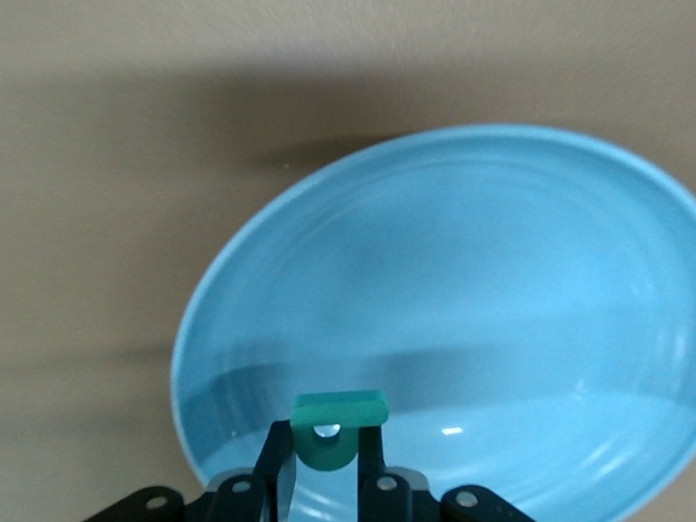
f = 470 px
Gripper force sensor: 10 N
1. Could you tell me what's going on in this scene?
A black gripper is holding a small teal-green piece with a rounded shape and a hole in it, over a glossy light blue bowl. The bowl sits on a plain beige surface with soft shadows across it.
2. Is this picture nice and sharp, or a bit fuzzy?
A bit fuzzy
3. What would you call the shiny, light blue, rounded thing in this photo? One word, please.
Bowl
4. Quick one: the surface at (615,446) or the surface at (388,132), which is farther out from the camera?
When the surface at (388,132) and the surface at (615,446) are compared by camera distance, the farther is the surface at (615,446).
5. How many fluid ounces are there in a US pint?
There are 16 US fluid ounces in a US pint.
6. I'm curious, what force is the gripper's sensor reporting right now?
10 N
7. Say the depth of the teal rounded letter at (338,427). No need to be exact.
The teal rounded letter at (338,427) is at a depth of 144 millimetres.
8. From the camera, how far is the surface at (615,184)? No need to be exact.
Measured from the camera, the surface at (615,184) is 140 millimetres away.
